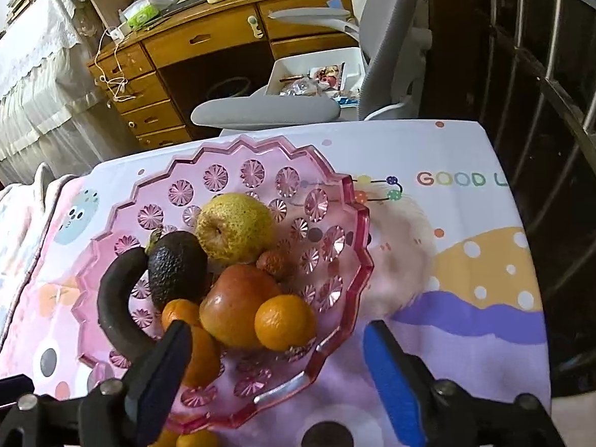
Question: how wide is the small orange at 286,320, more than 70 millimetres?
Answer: No

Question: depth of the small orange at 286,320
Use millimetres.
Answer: 187

